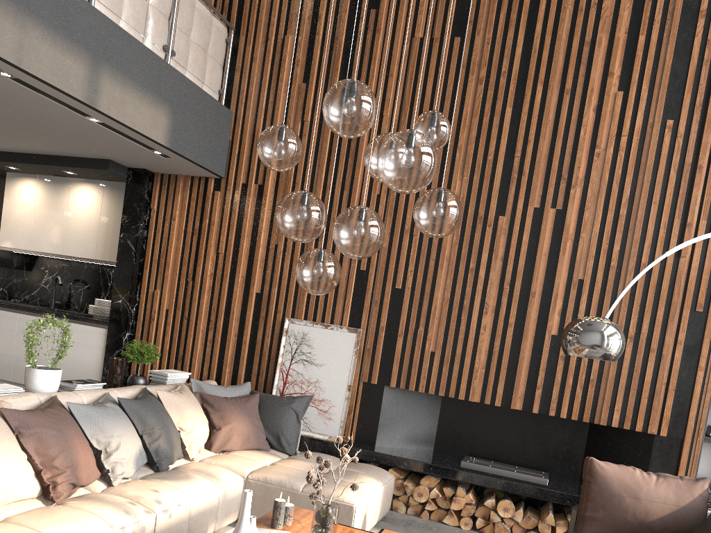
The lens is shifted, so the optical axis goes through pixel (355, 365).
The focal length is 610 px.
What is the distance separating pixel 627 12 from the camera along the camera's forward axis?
15.0 feet

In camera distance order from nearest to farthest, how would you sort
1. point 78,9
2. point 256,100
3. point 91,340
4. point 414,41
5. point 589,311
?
point 78,9 → point 589,311 → point 414,41 → point 256,100 → point 91,340

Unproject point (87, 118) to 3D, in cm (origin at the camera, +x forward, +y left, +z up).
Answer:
(433, 191, 176)

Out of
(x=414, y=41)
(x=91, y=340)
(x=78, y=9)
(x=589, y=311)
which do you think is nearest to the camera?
(x=78, y=9)

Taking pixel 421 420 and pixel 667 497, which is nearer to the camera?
pixel 667 497

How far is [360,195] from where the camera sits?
526 centimetres

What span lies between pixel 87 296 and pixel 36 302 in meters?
0.72

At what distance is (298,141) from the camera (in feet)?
8.18

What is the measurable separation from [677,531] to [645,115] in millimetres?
3040

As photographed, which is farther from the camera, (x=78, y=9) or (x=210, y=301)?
(x=210, y=301)

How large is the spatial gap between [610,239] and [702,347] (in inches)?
41.1

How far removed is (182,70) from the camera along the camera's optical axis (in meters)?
5.01

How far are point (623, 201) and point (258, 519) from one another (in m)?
3.54

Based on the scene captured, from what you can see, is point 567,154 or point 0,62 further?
point 567,154

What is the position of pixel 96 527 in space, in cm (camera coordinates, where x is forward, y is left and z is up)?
(285, 122, -76)

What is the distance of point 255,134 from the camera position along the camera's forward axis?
553 centimetres

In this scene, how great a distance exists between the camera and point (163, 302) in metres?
5.86

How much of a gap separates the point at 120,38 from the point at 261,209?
1.76 m

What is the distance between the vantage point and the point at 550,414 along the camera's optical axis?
4802mm

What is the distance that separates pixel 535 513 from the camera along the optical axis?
4.90 meters

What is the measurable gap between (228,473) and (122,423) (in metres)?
0.78

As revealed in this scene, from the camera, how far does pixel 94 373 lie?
601 cm

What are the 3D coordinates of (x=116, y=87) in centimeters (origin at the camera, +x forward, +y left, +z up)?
(419, 165, 192)
